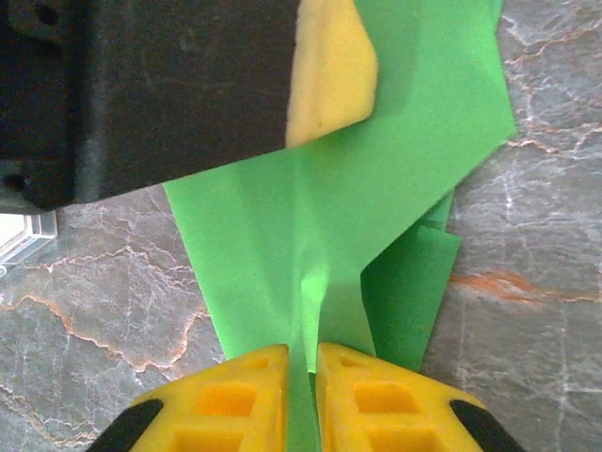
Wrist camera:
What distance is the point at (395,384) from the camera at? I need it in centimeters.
About 7.0 centimeters.
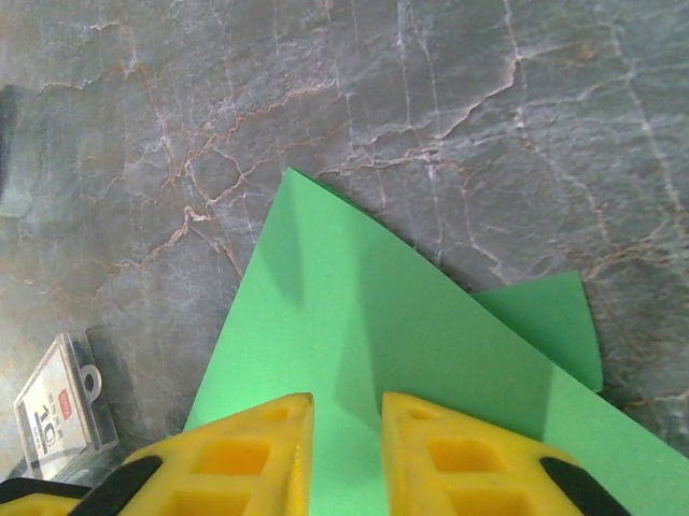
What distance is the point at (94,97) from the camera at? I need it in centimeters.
About 17.6 centimeters.
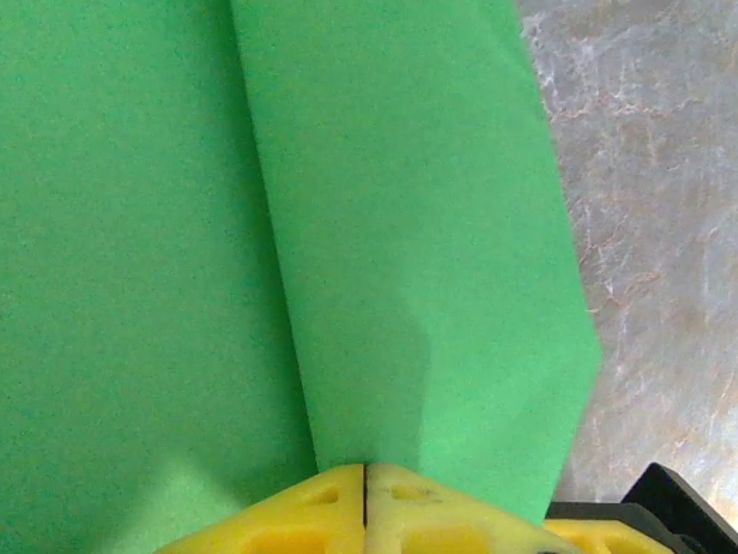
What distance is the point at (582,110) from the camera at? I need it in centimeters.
About 14.6 centimeters.
